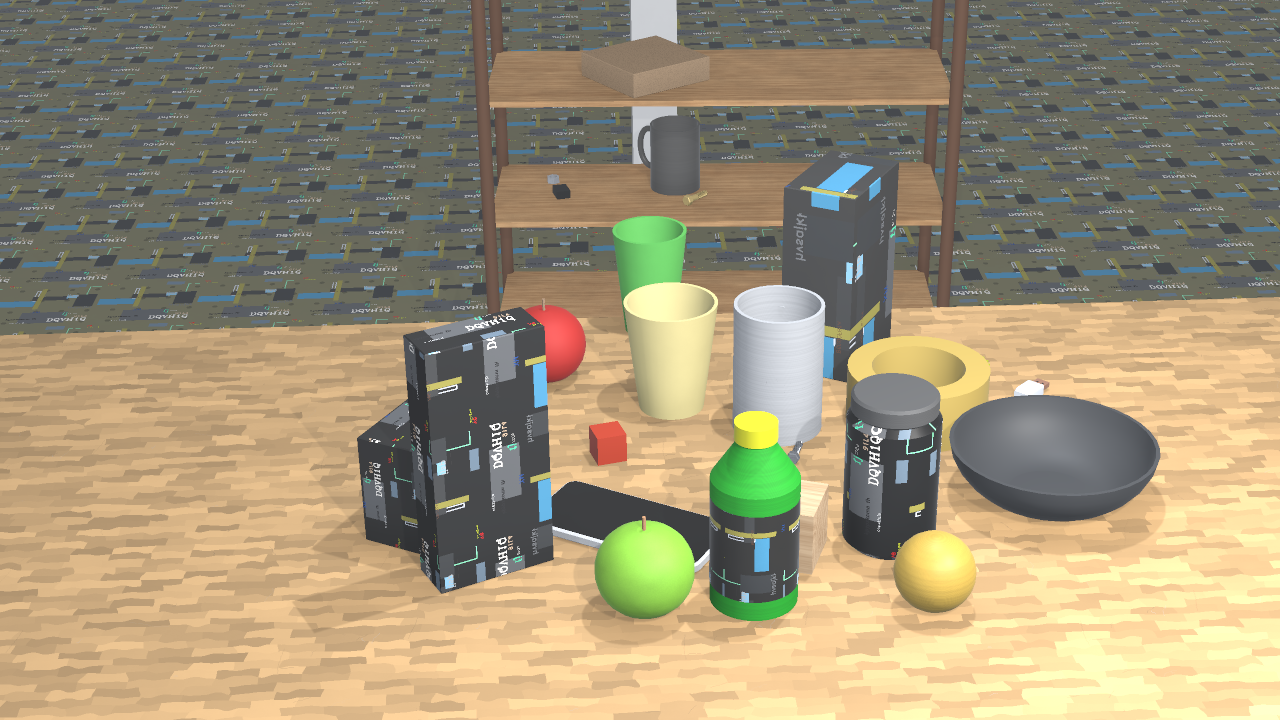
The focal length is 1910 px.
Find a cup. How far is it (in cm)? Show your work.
Position in the image: (671, 346)
Endpoints: (670, 282), (670, 419)
Size in the image = 419 - 282 = 137 px
Actual size: about 11.6 cm
Depth = focal length * actual size / size in the image = 1910 * 11.6 / 137 = 161.7 cm
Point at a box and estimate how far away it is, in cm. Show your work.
Position in the image: (480, 447)
Endpoints: (412, 455), (548, 445)
Size in the image = sqrt((548 - 412)^2 + (455 - 445)^2) = 136 px
Actual size: about 9.6 cm
Depth = focal length * actual size / size in the image = 1910 * 9.6 / 136 = 134.8 cm
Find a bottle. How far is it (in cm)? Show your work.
Position in the image: (754, 523)
Endpoints: (755, 411), (755, 620)
Size in the image = 620 - 411 = 209 px
Actual size: about 14.8 cm
Depth = focal length * actual size / size in the image = 1910 * 14.8 / 209 = 135.3 cm
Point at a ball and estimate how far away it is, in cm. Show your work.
Position in the image: (935, 571)
Endpoints: (905, 542), (964, 600)
Size in the image = sqrt((964 - 905)^2 + (600 - 542)^2) = 83 px
Actual size: about 5.6 cm
Depth = focal length * actual size / size in the image = 1910 * 5.6 / 83 = 128.9 cm
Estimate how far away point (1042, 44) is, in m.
5.31
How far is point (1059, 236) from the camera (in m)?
4.09
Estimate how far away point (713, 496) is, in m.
1.30
